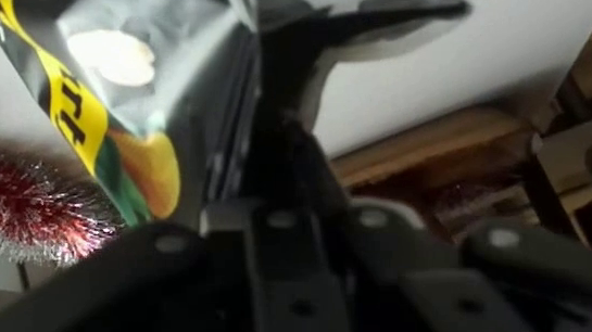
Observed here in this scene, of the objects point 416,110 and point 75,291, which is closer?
point 75,291

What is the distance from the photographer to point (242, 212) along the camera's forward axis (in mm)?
138

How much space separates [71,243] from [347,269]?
0.664 metres

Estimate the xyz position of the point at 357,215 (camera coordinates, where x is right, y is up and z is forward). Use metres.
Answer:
(0.009, -0.008, 0.135)

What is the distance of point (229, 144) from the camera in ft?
0.489

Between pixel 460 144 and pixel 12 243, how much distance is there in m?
0.577

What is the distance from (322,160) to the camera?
0.156m

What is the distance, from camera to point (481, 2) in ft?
2.274

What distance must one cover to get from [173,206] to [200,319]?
0.044m

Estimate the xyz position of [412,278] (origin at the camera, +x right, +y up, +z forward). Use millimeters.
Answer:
(15, -14, 111)

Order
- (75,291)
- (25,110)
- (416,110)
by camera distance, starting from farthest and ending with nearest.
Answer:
(416,110)
(25,110)
(75,291)

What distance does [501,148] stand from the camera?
1096 mm

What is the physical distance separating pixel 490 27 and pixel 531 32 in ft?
0.252

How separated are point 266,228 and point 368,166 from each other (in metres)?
0.902

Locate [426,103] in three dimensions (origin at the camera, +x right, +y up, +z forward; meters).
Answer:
(0.143, 0.072, 0.946)

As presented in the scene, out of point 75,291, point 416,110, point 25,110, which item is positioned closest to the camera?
point 75,291

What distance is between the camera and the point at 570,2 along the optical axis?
2.553ft

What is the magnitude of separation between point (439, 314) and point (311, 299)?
1.5cm

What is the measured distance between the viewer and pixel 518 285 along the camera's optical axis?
12.4cm

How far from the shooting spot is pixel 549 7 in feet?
2.522

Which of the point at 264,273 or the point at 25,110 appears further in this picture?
the point at 25,110

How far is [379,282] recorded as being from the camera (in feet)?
0.384

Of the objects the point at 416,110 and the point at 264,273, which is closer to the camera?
the point at 264,273
